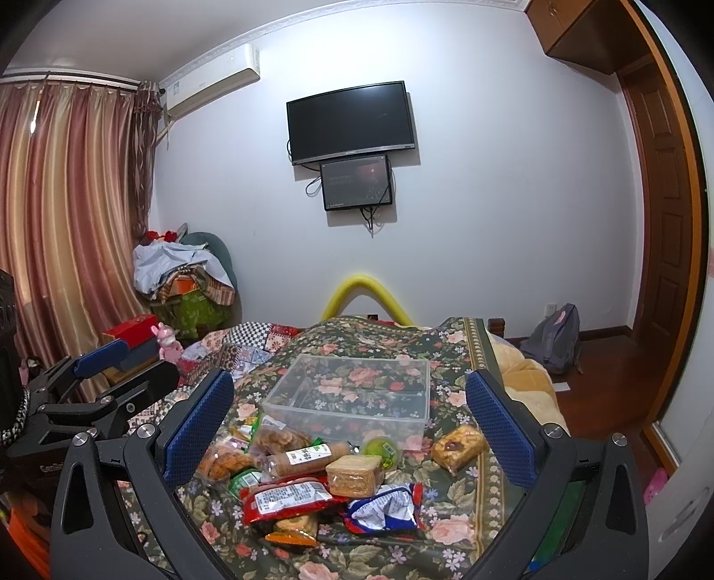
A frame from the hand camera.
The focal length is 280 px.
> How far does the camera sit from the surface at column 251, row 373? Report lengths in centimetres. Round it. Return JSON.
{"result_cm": 68}
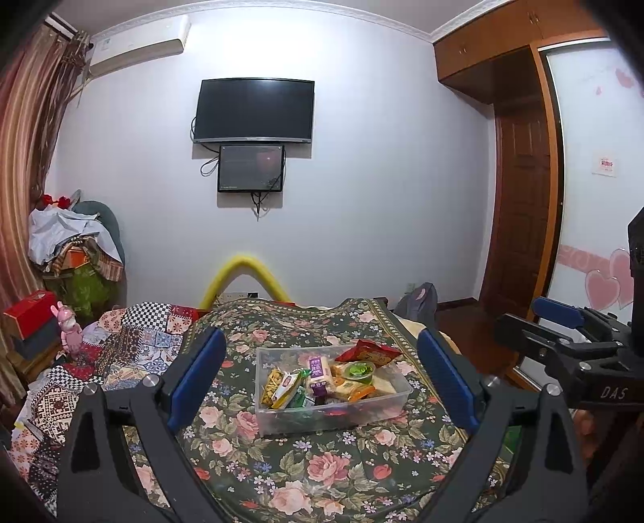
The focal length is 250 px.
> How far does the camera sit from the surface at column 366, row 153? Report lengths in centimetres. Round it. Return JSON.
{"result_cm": 155}
